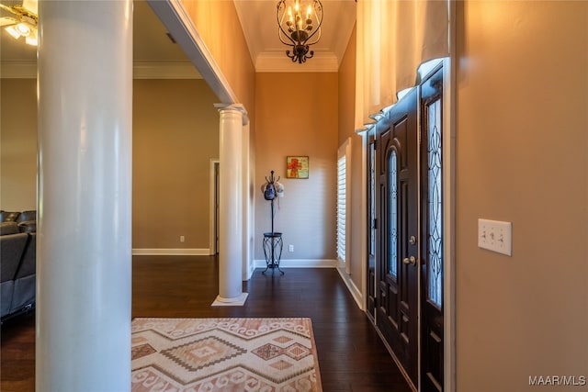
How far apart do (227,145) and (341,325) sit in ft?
8.46

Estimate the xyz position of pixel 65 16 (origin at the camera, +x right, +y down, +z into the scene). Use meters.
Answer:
(-0.72, -0.57, 0.80)

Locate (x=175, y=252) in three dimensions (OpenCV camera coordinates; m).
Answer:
(-2.86, 1.37, 6.11)

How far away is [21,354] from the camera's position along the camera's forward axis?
2.18 m

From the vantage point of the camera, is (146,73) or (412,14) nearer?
(412,14)

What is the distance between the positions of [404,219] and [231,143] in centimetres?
237

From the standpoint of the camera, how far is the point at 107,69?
844 millimetres

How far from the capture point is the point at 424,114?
1703mm

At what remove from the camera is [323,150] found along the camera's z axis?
501cm

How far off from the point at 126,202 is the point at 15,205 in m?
7.71

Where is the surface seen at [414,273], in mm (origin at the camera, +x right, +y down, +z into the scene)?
(875, 559, 1838)

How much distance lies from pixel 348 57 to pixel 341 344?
3953 mm

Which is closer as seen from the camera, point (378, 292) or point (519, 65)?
point (519, 65)

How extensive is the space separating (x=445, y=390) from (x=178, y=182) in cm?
619

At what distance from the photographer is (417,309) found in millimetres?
1786

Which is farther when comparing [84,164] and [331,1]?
[331,1]

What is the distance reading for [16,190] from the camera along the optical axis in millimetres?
5922

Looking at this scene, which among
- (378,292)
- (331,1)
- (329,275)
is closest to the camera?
(378,292)

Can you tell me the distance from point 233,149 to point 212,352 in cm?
232

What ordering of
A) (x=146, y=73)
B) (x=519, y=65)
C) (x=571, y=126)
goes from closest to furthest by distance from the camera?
1. (x=571, y=126)
2. (x=519, y=65)
3. (x=146, y=73)

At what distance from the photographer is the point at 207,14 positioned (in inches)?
88.1

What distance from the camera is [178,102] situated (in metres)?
6.10

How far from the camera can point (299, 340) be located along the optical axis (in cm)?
242
